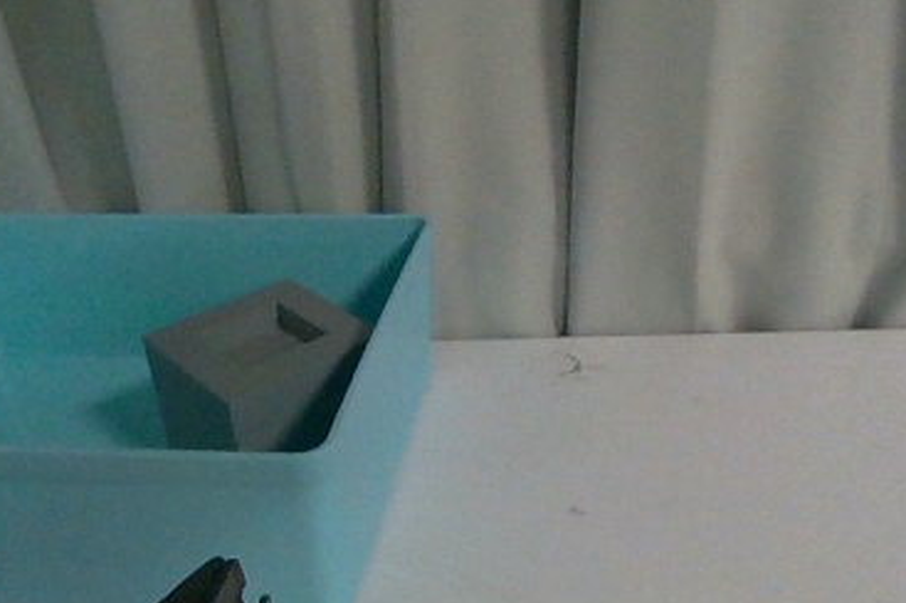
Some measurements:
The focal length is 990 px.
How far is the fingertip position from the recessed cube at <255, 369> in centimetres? around 40.4cm
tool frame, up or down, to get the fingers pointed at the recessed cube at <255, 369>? down
